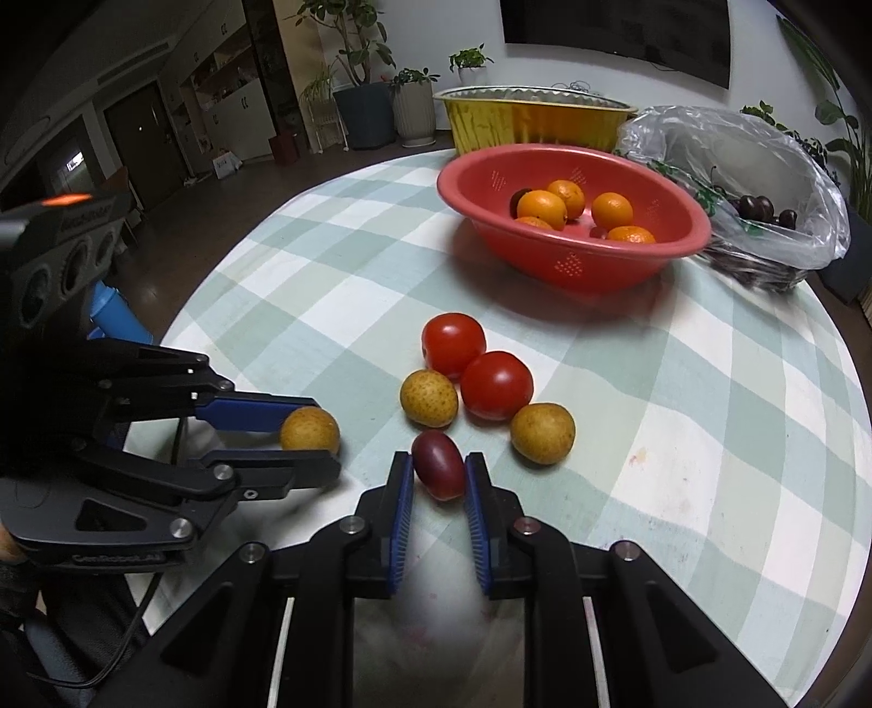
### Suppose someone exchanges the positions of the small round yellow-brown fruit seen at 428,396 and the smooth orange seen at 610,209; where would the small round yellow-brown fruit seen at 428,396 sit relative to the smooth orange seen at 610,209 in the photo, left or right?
right

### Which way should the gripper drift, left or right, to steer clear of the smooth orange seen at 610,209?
left

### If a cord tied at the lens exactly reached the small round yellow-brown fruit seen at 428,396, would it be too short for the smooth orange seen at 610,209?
yes

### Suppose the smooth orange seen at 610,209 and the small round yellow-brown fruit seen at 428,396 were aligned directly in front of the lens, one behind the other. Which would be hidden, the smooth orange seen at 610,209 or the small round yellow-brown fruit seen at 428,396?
the smooth orange

